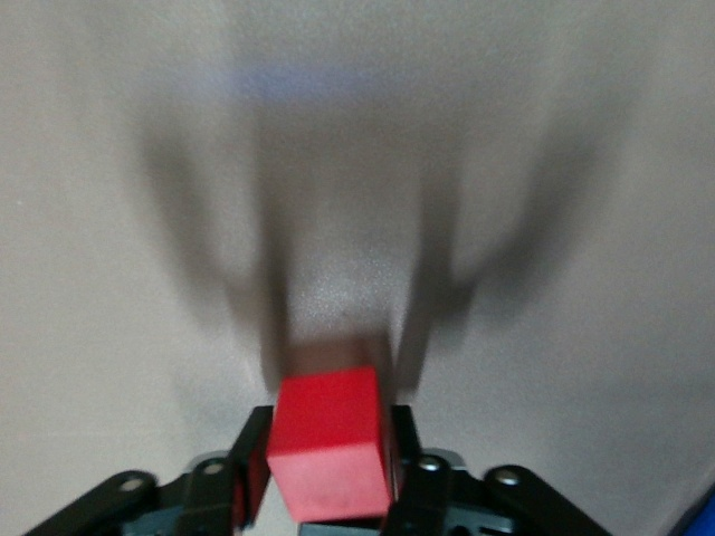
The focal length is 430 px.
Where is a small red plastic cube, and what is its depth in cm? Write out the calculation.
Location: (326, 443)
Opposite edges: (267, 454), (383, 440)
Size in the image = sqrt((383 - 267)**2 + (454 - 440)**2) = 117 px
Physical size ~ 3.6 cm
Depth = focal length * physical size / size in the image = 430 * 3.6 / 117 = 13.2 cm
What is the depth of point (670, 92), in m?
0.11
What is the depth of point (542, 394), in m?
0.17
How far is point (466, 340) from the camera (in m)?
0.15
